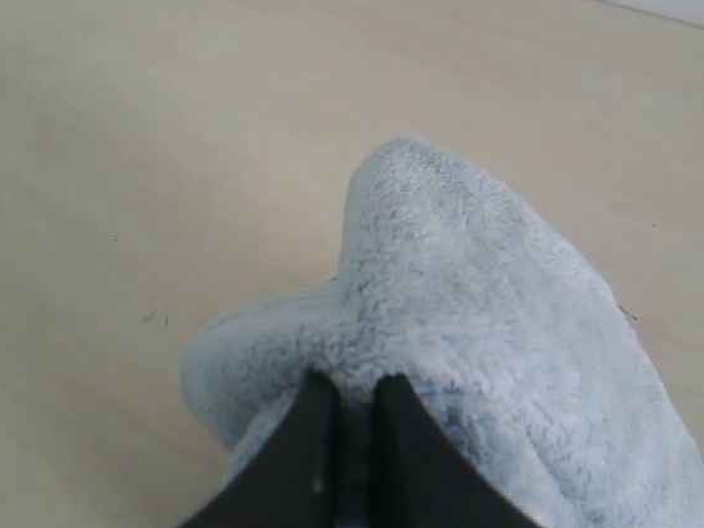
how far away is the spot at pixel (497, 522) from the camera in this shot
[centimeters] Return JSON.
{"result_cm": 7.0}
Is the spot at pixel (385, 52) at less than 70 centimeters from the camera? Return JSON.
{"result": true}
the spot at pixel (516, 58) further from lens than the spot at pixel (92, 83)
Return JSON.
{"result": false}
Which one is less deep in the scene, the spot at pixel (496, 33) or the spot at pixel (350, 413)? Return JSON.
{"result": "spot at pixel (350, 413)"}
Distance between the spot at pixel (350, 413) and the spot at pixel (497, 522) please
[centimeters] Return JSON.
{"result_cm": 4.2}
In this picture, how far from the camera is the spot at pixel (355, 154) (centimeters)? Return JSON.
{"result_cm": 48.0}
